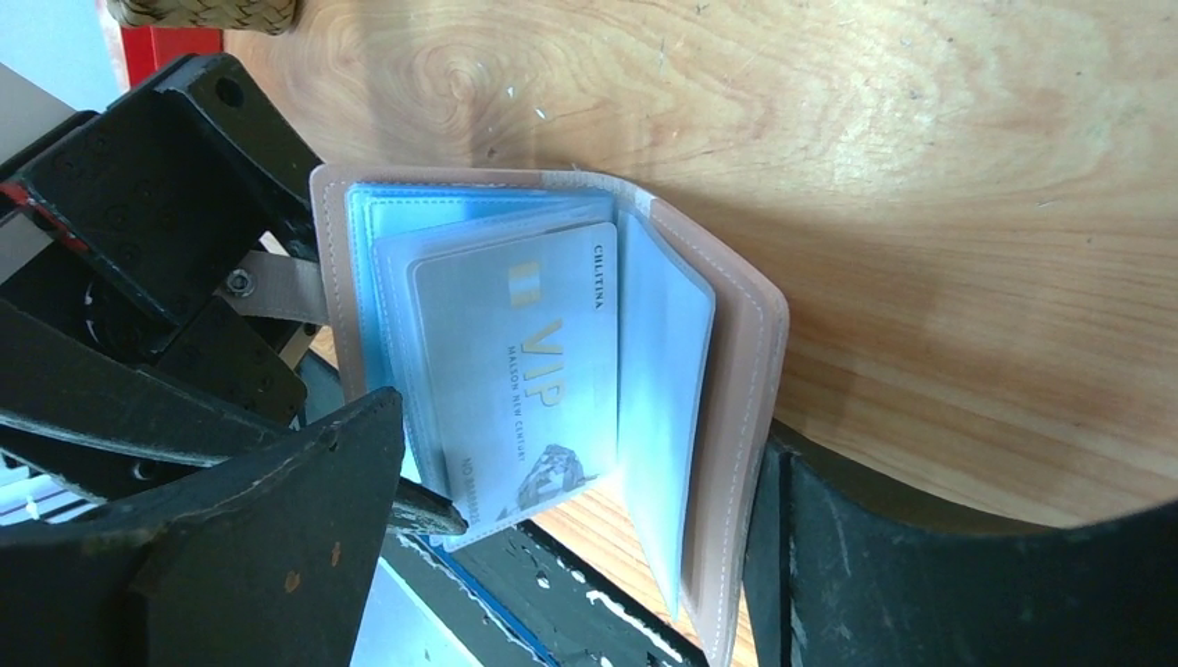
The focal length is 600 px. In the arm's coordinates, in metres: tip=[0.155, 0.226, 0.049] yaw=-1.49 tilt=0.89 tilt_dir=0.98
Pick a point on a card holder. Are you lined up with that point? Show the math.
Card holder: pixel (742, 341)
Where the gripper would land if lowered straight down: (600, 382)
Offset right in the image: about 0.048 m
Offset up in the image: about 0.029 m
Image right, in the arm's axes = (cos(yaw), sin(yaw)) = (cos(-1.49), sin(-1.49)) = (0.081, -0.997)
Image up, in the arm's axes = (-sin(yaw), cos(yaw)) = (0.997, 0.081)
Move = offset right * image right + offset up * image up = 0.048 * (0.081, -0.997) + 0.029 * (0.997, 0.081) = (0.033, -0.046) m
Target = tip + move = (0.155, 0.226) + (0.033, -0.046) = (0.188, 0.180) m
Length of the move = sqrt(0.033^2 + (-0.046)^2) = 0.057 m
Lined up (within 0.02 m)? 0.057 >= 0.02, so no
